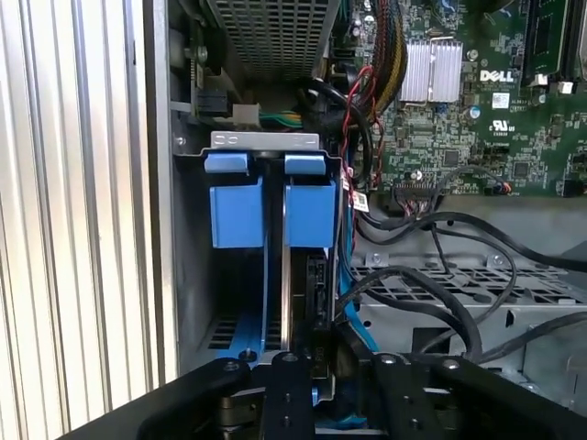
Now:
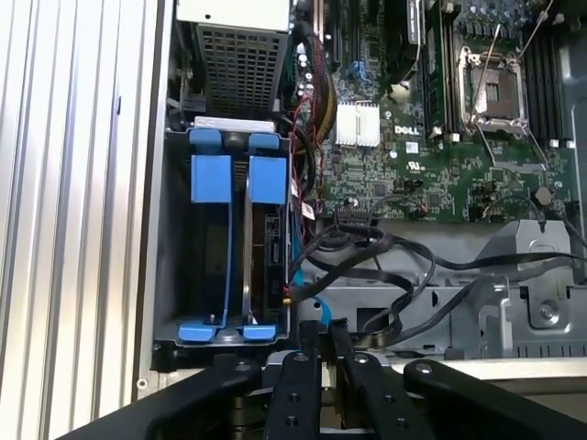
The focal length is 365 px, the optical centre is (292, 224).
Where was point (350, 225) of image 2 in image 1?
[411, 204]
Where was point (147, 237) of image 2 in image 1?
[161, 304]
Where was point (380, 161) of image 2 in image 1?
[455, 121]
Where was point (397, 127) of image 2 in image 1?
[484, 73]
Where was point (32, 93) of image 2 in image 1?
[31, 44]
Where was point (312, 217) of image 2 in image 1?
[365, 208]
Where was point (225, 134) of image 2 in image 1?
[252, 152]
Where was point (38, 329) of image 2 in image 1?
[82, 308]
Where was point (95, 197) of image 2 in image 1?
[119, 170]
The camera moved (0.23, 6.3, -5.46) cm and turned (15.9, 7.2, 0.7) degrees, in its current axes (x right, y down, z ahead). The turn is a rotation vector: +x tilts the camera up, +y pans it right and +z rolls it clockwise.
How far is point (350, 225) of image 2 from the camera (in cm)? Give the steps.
Same point in image 1: (411, 204)
Lens distortion: small
With the camera's turn undone = (411, 204) rotated by (-15.9, -7.2, -0.7) degrees = (364, 305)
Disparity in y = 305 − 225 = 80 px
Pixels from centre = 305 − 224 = 81 px
Depth = (focal length × move down − pixels from centre × move ahead) / disparity = (365 × 6.3 − 81 × (-5.46)) / 80 = (2299.5 − (-442.26)) / 80 = 2741.76 / 80 = 34.3 cm
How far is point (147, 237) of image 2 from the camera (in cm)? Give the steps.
Same point in image 1: (161, 304)
Lens distortion: small
With the camera's turn undone = (161, 304) rotated by (-15.9, -7.2, -0.7) degrees = (89, 432)
Disparity in y = 432 − 237 = 195 px
Pixels from centre = 432 − 224 = 208 px
Depth = (focal length × move down − pixels from centre × move ahead) / disparity = (365 × 6.3 − 208 × (-5.46)) / 195 = (2299.5 − (-1135.68)) / 195 = 3435.18 / 195 = 17.6 cm
